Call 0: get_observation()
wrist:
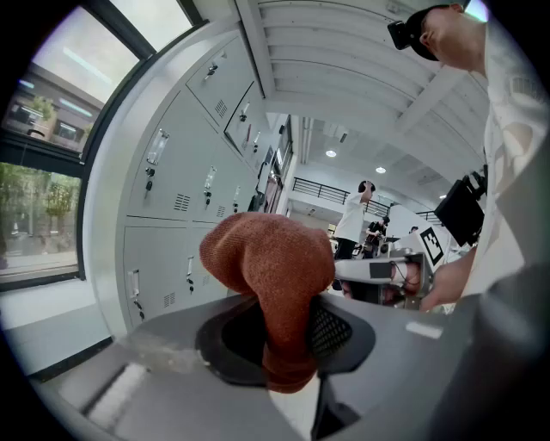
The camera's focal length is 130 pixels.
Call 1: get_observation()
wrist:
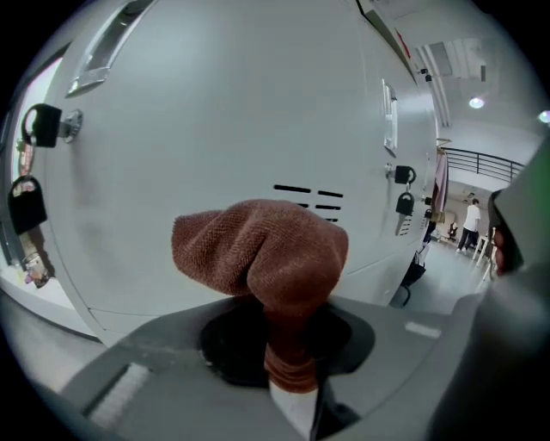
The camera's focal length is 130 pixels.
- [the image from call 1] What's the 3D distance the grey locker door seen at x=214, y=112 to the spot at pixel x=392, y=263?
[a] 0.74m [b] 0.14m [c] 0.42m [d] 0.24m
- [c] 0.42m
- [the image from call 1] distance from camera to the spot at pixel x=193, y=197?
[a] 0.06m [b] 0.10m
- [a] 0.06m
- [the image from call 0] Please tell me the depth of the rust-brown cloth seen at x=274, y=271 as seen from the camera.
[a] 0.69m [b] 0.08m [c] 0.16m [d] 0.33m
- [b] 0.08m
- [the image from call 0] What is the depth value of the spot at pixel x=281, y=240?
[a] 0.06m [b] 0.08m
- [b] 0.08m
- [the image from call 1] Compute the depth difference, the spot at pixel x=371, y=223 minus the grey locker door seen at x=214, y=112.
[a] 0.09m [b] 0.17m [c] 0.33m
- [a] 0.09m
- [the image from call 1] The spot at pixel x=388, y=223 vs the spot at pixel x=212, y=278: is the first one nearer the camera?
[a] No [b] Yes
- [a] No
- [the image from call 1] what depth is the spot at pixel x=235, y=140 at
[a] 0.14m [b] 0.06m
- [b] 0.06m
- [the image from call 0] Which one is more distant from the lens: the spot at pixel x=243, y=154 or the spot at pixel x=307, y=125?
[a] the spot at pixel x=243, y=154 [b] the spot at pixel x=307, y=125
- [b] the spot at pixel x=307, y=125
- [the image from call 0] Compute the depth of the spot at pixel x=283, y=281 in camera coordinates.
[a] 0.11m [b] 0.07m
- [b] 0.07m
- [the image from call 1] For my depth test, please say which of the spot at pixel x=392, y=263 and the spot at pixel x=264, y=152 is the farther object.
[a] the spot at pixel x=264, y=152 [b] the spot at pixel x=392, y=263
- [b] the spot at pixel x=392, y=263
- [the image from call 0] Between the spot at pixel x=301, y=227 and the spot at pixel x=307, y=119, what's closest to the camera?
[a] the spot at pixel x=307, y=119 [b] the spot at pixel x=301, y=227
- [b] the spot at pixel x=301, y=227
